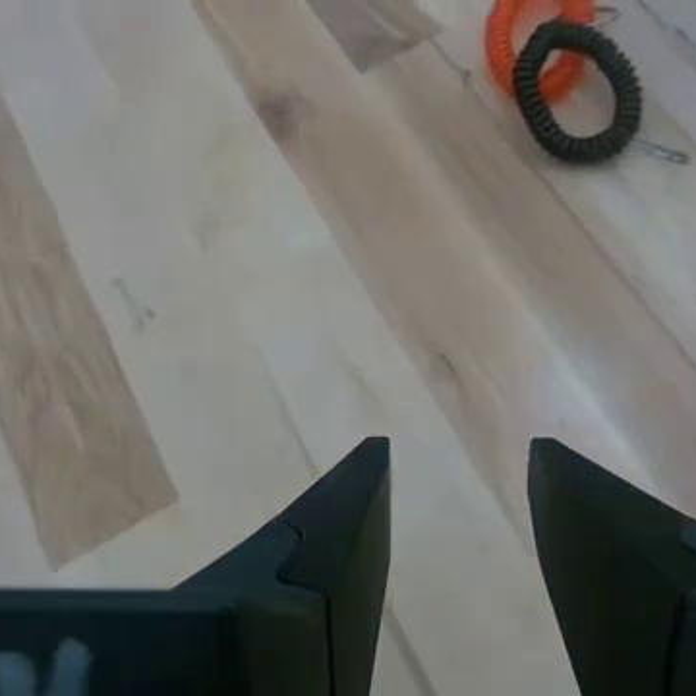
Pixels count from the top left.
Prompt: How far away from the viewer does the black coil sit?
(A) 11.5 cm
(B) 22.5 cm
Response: B

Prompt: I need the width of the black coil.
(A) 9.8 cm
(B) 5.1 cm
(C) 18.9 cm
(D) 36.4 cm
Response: B

